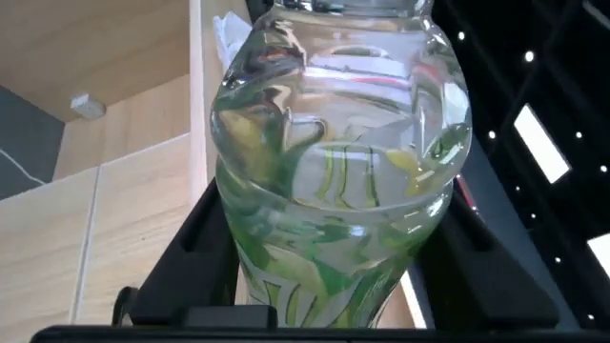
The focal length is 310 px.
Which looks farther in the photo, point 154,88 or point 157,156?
point 154,88

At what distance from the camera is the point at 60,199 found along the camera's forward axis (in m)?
0.408

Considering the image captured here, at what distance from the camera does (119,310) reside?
28.4 cm

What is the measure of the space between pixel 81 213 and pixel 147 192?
0.344ft

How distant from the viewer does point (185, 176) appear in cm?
33.2

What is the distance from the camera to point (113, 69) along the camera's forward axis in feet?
3.585

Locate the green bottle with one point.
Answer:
(344, 191)

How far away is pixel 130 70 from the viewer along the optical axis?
3.643 ft

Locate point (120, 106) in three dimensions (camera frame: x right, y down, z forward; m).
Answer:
(-0.730, -0.257, 1.239)

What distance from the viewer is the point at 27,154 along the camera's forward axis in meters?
1.076

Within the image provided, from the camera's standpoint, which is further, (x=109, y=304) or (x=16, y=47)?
(x=16, y=47)

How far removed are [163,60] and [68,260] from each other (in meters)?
0.924

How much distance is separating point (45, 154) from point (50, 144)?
0.176 feet

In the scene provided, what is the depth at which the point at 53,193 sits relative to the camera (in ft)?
1.378

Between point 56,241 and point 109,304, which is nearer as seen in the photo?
point 109,304

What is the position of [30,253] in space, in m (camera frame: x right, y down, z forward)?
(-0.338, 0.103, 0.384)

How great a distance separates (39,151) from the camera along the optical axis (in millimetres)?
1116

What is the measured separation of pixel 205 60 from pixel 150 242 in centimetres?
24.5
